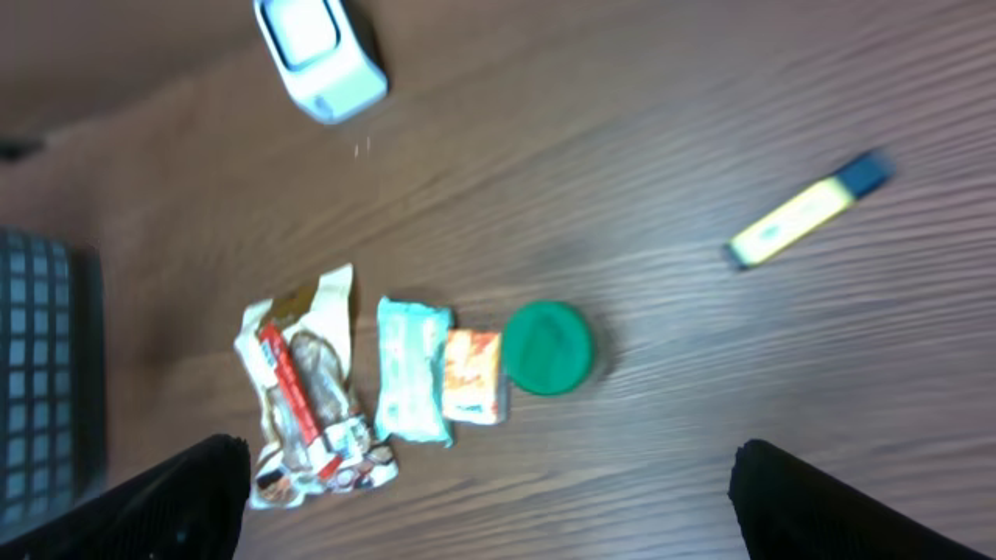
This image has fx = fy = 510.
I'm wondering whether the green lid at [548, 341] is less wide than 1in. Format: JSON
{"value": false}

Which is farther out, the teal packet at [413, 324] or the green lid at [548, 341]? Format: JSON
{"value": "teal packet"}

